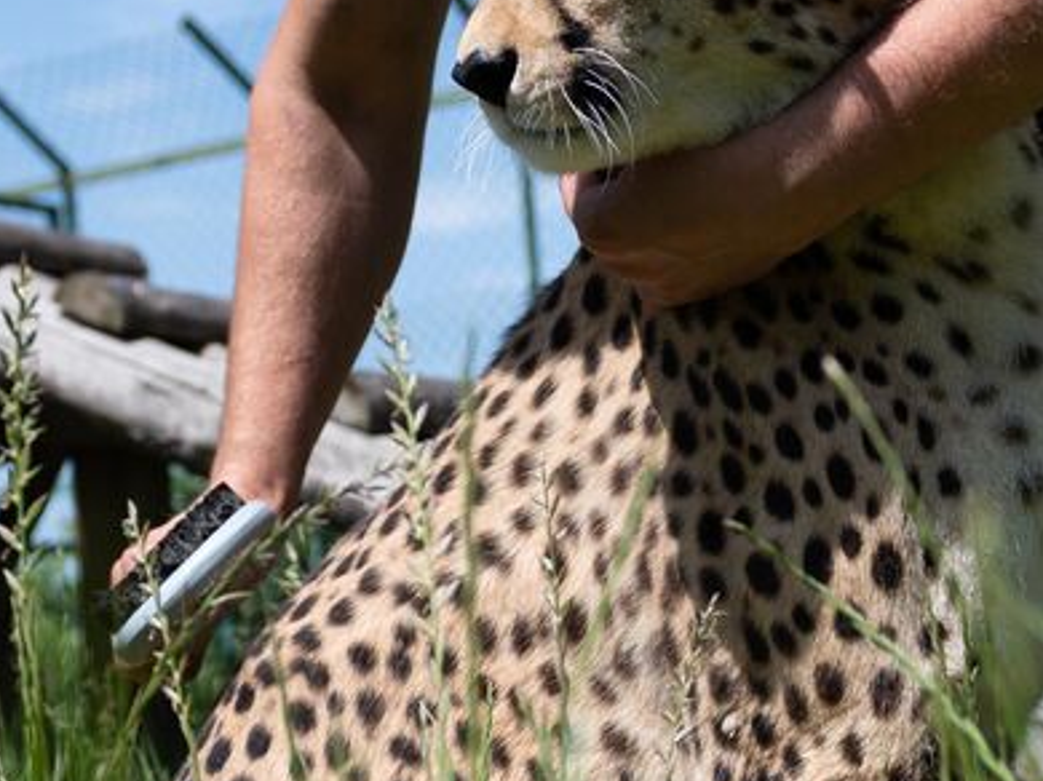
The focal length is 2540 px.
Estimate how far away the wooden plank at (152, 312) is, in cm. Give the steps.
Edge pixels: (55, 296), (229, 326)
True span ~ 35.1 cm
Span in pixels = sqrt((229 - 55)**2 + (326 - 296)**2) = 177 px
Distance from the camera = focal length * true span / span in pixels = 2540 * 35.1 / 177 = 503.7 cm
